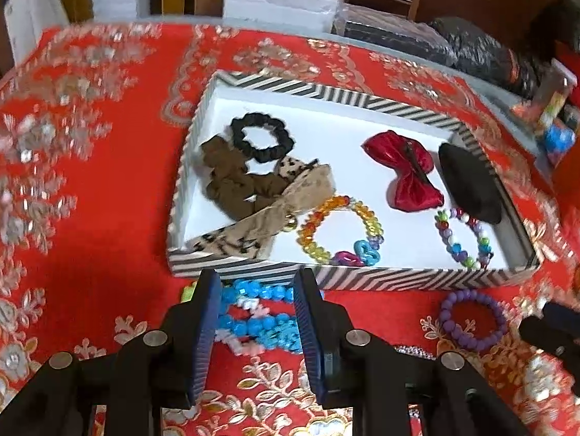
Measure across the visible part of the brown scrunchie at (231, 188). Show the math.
Real span ~ 5.8 cm
Edge pixels: (203, 162), (269, 204)
Apparent span = sqrt((269 - 203)**2 + (204 - 162)**2) = 78 px
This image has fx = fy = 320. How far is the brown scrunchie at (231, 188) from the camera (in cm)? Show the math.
Distance from the camera = focal length * real span / apparent span = 320 * 5.8 / 78 = 23.8 cm
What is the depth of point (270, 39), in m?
0.503
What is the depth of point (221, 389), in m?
0.160
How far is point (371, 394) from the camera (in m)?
0.056
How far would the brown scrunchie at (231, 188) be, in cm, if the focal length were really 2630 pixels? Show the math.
Distance from the camera = focal length * real span / apparent span = 2630 * 5.8 / 78 = 195.6 cm
